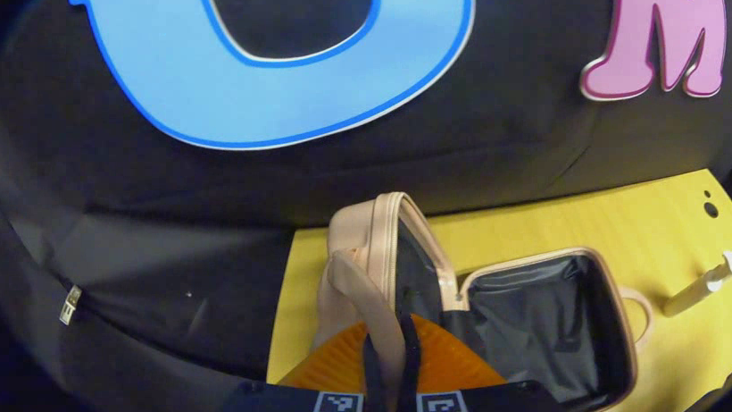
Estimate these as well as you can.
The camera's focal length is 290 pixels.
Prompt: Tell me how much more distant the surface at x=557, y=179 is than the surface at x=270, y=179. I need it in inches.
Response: 2 in

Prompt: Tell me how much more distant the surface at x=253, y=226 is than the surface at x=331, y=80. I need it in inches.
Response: 12 in

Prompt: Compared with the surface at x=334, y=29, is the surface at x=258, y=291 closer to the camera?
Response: nope

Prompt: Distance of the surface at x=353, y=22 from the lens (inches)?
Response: 6 in

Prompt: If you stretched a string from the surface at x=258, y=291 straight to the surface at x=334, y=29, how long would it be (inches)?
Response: 25 in

